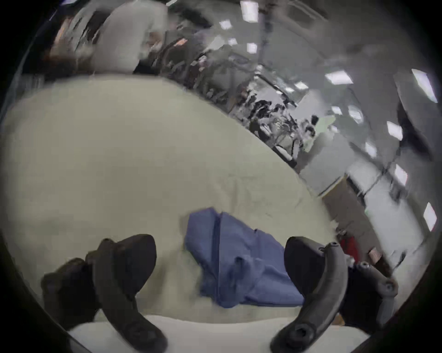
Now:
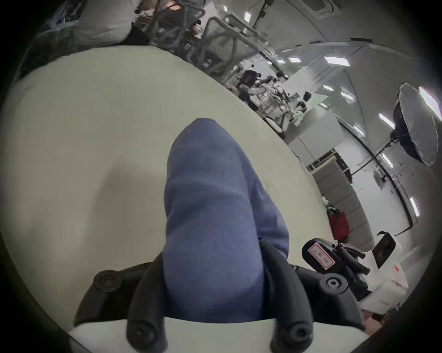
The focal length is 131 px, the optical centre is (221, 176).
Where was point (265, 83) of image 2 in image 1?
[274, 111]
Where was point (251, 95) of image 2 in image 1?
[261, 125]
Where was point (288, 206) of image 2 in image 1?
[271, 220]
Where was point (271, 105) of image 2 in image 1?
[282, 133]
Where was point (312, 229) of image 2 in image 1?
hidden
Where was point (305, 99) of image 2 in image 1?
[313, 123]
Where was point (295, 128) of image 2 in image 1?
[306, 155]
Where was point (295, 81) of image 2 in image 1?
[303, 107]
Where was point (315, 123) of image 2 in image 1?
[325, 146]
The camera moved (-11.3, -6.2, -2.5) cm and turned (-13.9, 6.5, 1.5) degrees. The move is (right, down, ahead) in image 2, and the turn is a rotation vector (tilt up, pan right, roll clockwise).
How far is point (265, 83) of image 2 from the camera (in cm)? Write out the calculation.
Match in image 1: (274, 111)
Lens distortion: too large to triangulate
Depth ≈ 285.7 cm
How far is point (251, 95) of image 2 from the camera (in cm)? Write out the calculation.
Match in image 1: (261, 125)
Lens distortion: too large to triangulate
Depth ≈ 315.1 cm
